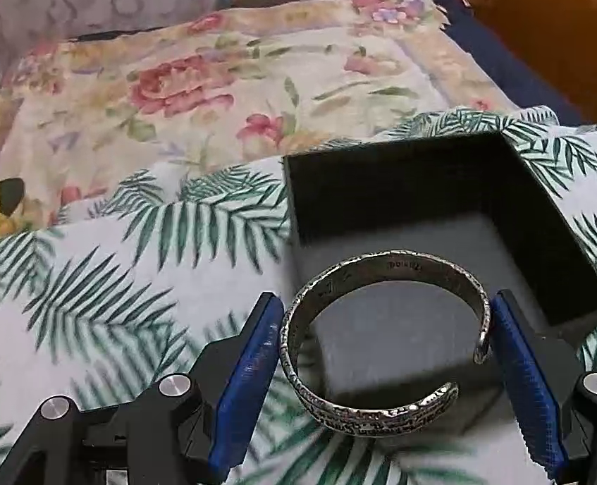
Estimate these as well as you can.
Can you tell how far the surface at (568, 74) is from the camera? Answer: Its depth is about 50.7 in.
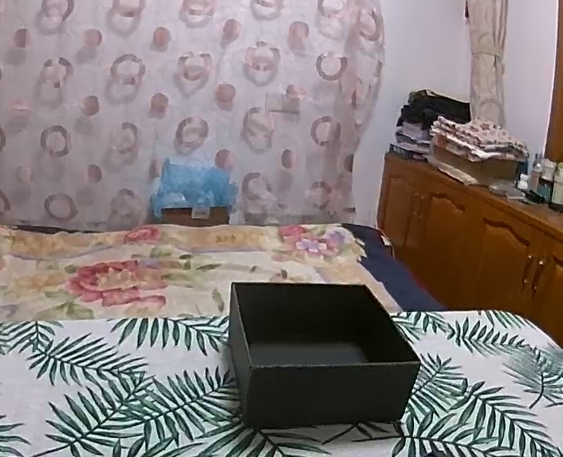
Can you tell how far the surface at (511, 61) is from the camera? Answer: Its depth is about 79.9 in.
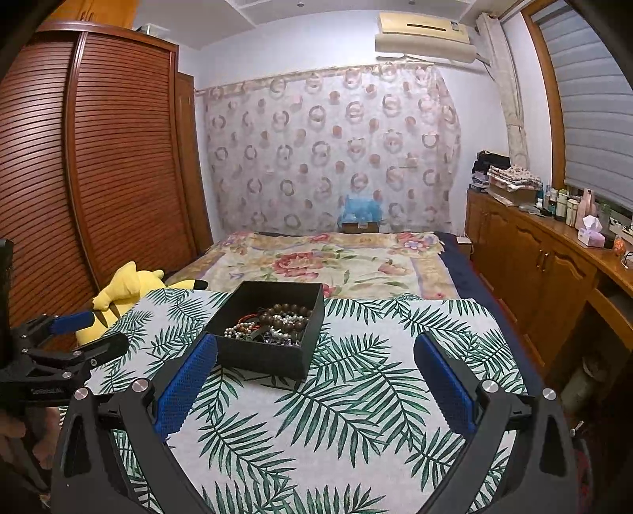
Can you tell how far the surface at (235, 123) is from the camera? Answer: Its depth is about 74.8 in.
